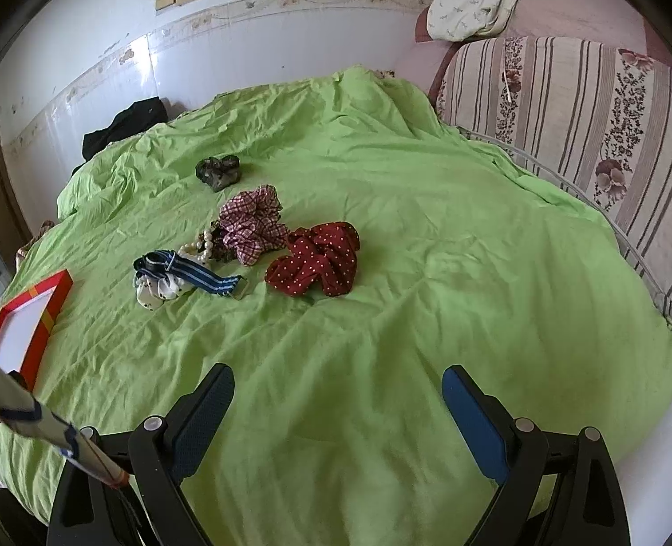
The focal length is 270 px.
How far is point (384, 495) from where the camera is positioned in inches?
4.23

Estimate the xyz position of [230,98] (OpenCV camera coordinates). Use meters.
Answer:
(-0.262, -0.440, 0.545)

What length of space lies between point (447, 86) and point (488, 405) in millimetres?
720

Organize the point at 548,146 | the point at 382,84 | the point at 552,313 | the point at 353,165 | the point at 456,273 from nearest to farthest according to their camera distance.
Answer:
the point at 552,313, the point at 456,273, the point at 548,146, the point at 353,165, the point at 382,84

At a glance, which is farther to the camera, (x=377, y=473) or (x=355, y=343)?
(x=355, y=343)

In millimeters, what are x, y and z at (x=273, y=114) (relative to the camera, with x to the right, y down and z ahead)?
(-147, -377, 555)

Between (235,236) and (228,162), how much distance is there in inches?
12.16

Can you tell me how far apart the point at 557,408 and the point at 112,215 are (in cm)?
83.9

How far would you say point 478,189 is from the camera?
1.150 ft

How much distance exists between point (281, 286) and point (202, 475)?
16.2cm

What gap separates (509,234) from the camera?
0.27 meters

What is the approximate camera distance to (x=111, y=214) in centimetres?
50.0

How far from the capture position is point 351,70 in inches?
21.56

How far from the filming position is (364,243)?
11.27 inches

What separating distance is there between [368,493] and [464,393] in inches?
3.27

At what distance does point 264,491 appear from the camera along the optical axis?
11.0 centimetres

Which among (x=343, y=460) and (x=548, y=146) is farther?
(x=548, y=146)

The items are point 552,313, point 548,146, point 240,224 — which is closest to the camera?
point 552,313

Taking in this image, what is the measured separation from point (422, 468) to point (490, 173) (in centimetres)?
45.0

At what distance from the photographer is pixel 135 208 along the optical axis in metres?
0.52

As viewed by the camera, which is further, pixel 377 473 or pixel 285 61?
pixel 285 61

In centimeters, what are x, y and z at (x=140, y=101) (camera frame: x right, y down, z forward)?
(-66.3, -60.1, 61.1)

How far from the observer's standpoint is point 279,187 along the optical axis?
17.53 inches
